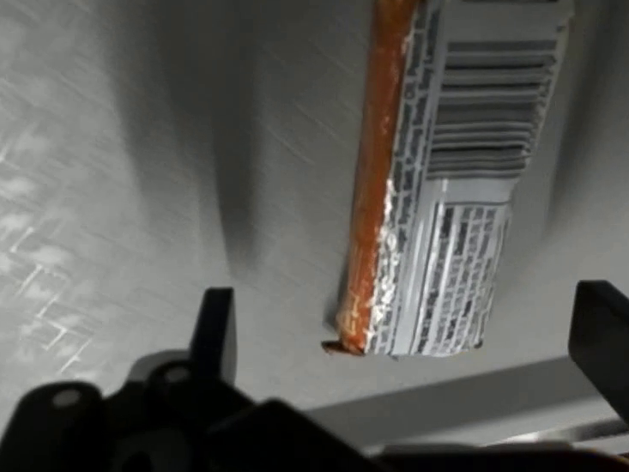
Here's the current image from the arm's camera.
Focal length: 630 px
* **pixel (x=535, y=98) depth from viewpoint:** 14.1 cm
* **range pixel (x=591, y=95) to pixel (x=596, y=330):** 6.8 cm
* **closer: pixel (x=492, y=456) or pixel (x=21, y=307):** Pixel (x=492, y=456)
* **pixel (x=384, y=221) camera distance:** 15.4 cm
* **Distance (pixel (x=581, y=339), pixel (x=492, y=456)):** 7.5 cm
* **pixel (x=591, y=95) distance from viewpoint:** 17.7 cm
